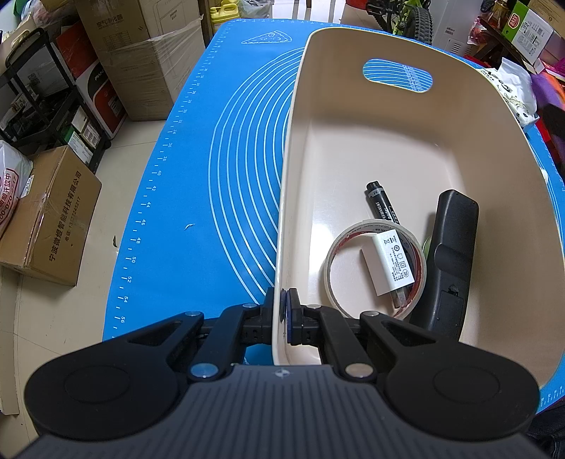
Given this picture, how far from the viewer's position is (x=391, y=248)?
0.624 feet

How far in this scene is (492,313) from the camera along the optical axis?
0.18 m

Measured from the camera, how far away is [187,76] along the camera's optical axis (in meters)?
0.84

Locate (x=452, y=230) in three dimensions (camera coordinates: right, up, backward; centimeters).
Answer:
(14.6, 0.0, -19.6)

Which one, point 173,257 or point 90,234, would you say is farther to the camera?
point 90,234

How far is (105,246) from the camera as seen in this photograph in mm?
697

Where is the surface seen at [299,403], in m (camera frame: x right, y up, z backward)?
(0.003, -0.036, -0.047)

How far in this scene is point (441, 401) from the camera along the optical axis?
1.63 inches

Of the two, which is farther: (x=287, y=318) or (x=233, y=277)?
(x=233, y=277)

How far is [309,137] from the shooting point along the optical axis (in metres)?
0.27

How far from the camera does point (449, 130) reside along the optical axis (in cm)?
25.5

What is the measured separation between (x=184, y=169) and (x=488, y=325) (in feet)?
1.12

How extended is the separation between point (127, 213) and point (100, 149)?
33.9cm

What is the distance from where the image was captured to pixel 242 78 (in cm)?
32.5

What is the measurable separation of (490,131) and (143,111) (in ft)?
3.50

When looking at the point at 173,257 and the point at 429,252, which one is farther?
the point at 173,257

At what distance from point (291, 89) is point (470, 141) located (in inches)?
9.19

